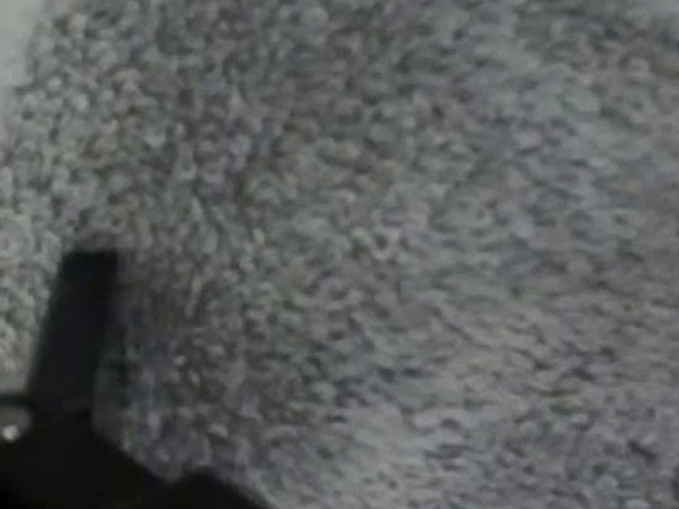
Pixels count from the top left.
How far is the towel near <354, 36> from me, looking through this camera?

14.9 cm

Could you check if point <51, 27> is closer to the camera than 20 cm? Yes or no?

yes

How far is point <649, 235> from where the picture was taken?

15.9 cm

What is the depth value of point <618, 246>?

15.9 cm

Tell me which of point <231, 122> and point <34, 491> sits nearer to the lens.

point <34, 491>

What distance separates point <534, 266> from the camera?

16.0 cm

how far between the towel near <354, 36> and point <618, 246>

4.3 cm

